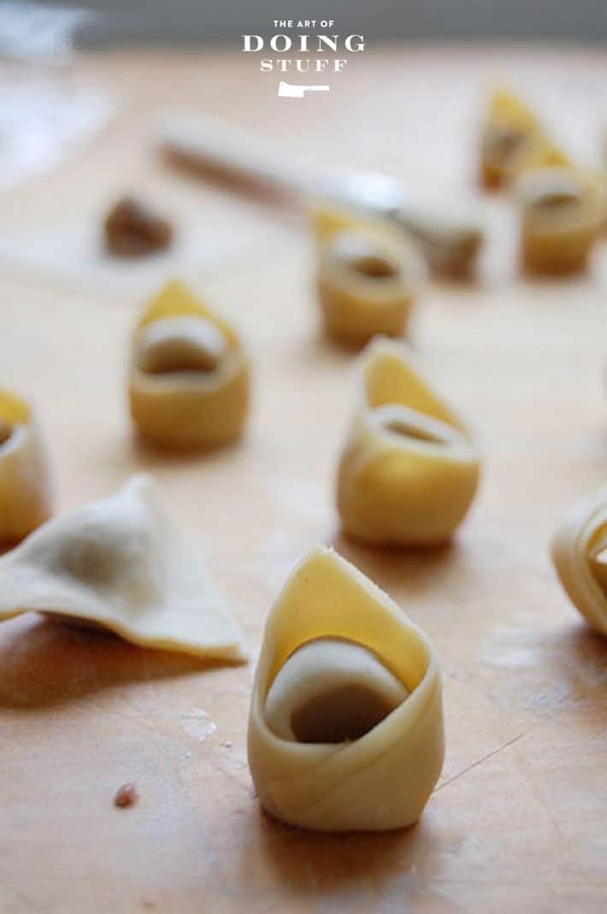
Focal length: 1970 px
distance camera the pasta dough at (380, 751)
Give it in cm.
27.8

How far is point (209, 778) from me, looking through this camera in cm?
29.7

How much distance separates the camera from point (415, 493) in cm?
35.3

